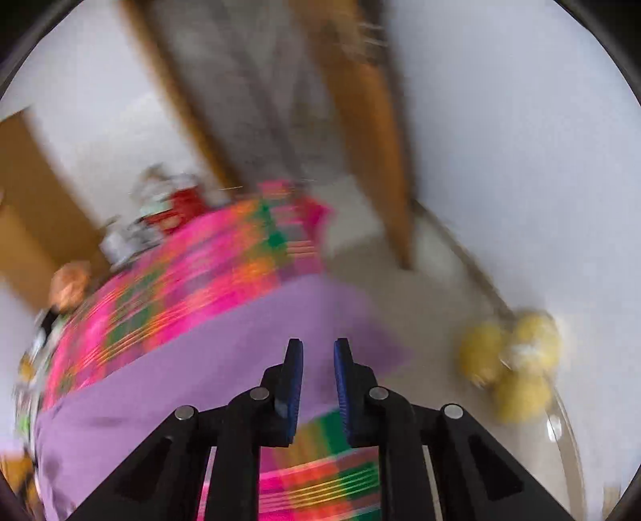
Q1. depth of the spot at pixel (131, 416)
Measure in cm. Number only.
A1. 18.7

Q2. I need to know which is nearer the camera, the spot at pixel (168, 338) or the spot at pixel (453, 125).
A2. spot at pixel (168, 338)

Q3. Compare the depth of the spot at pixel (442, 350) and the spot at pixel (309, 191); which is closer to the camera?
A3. spot at pixel (442, 350)

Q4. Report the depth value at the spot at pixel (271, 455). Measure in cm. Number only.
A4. 14.2

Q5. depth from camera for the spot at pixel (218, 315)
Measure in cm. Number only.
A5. 23.5

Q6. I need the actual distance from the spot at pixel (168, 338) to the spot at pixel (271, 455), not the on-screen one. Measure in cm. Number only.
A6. 18.4

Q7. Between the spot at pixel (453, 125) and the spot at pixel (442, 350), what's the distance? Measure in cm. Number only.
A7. 77.2

